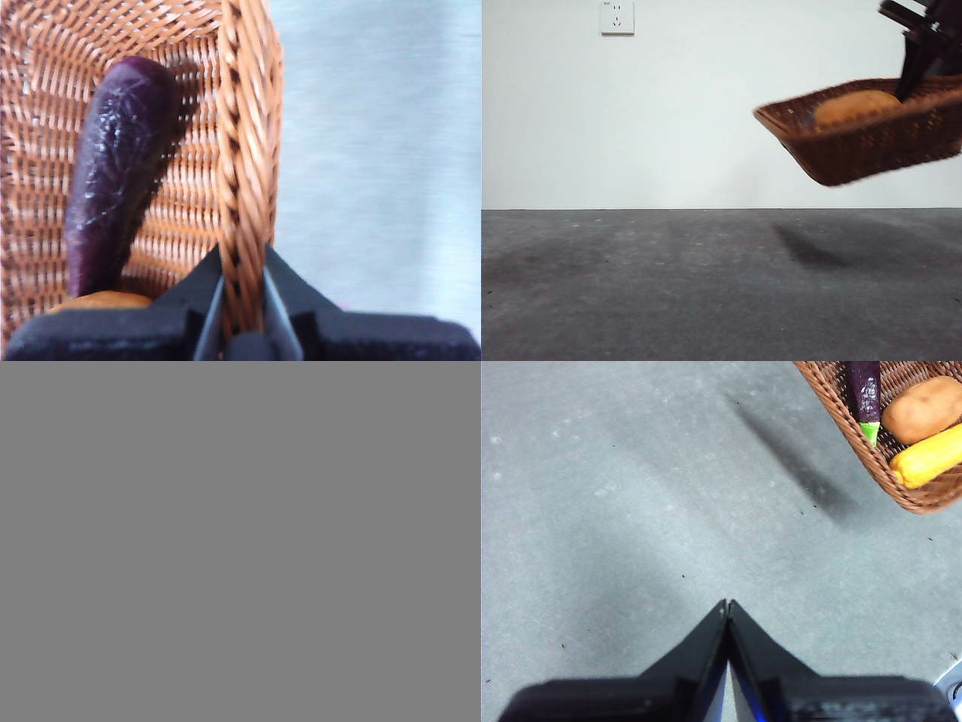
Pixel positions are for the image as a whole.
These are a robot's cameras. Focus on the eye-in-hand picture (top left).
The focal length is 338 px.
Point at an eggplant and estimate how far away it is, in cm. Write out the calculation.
Location: (121, 164)
Edge pixels: (68, 274), (161, 65)
Size in the image = √((161 - 68)² + (274 - 65)²) = 229 px
True size ≈ 13.9 cm
Depth = focal length · true size / size in the image = 338 · 13.9 / 229 = 20.5 cm
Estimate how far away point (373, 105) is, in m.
0.317
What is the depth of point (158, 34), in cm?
21.2
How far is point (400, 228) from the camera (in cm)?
28.6
